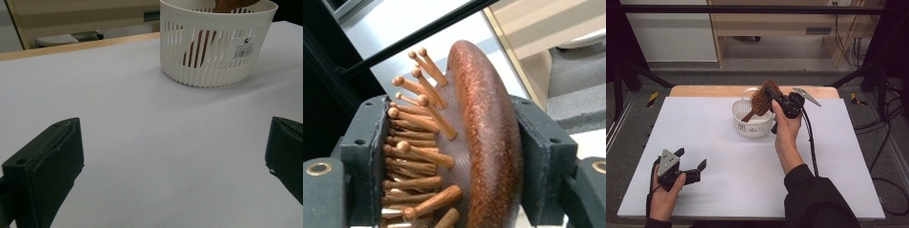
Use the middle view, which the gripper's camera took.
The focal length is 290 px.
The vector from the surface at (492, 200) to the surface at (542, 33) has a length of 1.33 meters.
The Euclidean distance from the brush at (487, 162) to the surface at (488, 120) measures 0.01 meters.
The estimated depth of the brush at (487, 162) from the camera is 0.07 meters.
